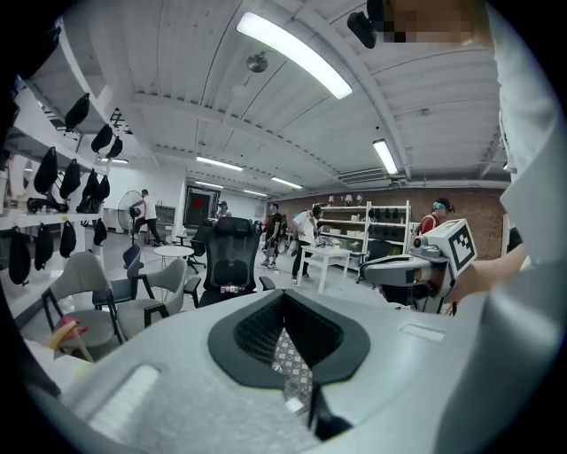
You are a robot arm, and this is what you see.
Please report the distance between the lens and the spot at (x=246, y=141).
270.0 cm
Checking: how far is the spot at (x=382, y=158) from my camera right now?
192.2 cm
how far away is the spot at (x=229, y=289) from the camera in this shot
112.0 cm
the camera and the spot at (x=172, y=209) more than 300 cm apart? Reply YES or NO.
YES
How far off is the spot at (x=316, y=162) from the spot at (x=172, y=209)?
479.4 cm
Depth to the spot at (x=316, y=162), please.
318.7 cm
